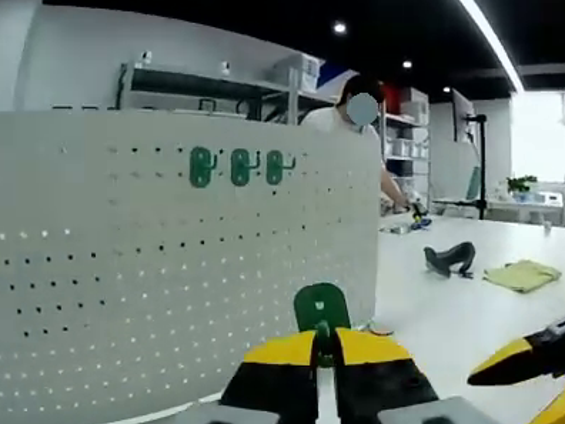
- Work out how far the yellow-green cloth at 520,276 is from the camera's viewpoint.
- approx. 673 millimetres
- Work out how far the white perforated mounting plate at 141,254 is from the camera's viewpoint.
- approx. 297 millimetres
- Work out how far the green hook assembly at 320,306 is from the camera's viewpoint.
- approx. 142 millimetres
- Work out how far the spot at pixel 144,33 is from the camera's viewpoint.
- approx. 2264 millimetres
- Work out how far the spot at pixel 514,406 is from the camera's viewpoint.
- approx. 255 millimetres
